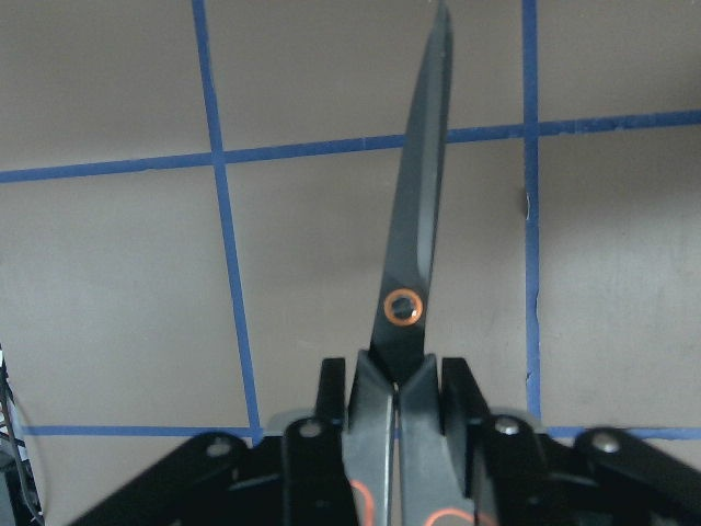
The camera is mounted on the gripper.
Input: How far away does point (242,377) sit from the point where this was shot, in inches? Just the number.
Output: 17.3
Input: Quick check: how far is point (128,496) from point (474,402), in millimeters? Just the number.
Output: 74
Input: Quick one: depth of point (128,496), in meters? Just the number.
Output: 0.088
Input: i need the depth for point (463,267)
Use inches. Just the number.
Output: 15.3
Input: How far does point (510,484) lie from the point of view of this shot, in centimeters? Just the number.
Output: 8.8
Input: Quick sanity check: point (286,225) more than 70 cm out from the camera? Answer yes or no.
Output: No
